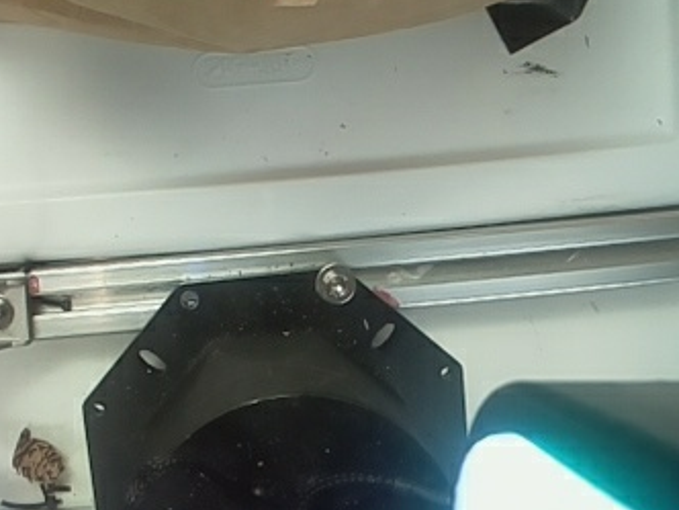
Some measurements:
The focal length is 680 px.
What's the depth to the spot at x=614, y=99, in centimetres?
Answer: 30.2 cm
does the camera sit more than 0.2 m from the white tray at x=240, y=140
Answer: yes
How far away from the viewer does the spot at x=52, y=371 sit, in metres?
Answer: 0.265 m
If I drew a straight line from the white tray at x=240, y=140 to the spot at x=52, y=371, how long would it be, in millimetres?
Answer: 123 mm
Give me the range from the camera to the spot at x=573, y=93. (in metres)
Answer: 0.298 m
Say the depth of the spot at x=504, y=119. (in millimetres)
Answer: 292 mm
